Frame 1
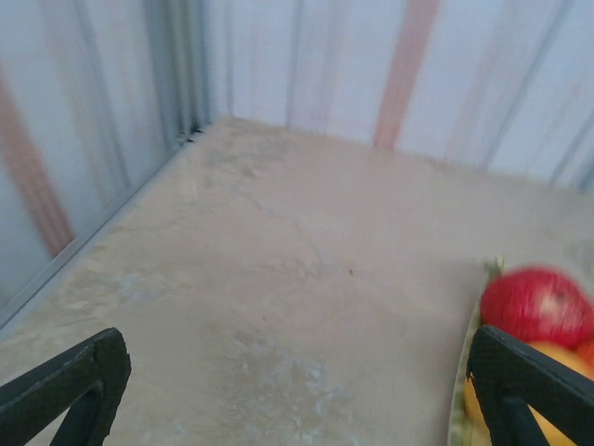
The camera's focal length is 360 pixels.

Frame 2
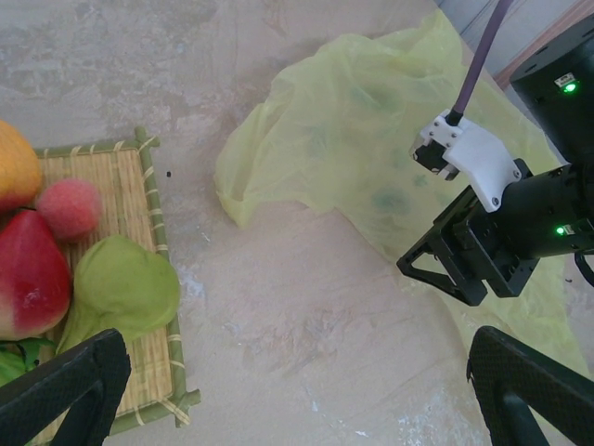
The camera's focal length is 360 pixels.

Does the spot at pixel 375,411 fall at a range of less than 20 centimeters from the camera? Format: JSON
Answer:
{"answer": false}
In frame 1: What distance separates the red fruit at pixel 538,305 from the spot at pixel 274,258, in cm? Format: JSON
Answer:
{"answer_cm": 20.6}
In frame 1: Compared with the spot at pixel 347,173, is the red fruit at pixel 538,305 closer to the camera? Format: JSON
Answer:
{"answer": true}
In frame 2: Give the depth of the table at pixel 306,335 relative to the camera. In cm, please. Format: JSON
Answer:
{"answer_cm": 30.1}
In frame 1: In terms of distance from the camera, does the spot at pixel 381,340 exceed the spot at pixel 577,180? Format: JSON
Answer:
{"answer": false}
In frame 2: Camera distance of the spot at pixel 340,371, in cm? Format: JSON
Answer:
{"answer_cm": 29.9}
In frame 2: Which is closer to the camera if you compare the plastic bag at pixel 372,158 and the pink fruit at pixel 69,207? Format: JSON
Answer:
{"answer": "pink fruit"}
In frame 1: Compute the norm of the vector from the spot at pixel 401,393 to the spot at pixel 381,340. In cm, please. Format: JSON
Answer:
{"answer_cm": 4.1}
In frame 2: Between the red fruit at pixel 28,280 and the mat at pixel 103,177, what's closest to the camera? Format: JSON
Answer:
{"answer": "red fruit"}
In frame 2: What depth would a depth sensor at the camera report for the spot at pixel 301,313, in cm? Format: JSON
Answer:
{"answer_cm": 30.8}
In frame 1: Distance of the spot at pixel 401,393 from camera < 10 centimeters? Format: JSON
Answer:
{"answer": false}
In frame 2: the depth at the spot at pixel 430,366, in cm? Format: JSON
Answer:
{"answer_cm": 32.9}
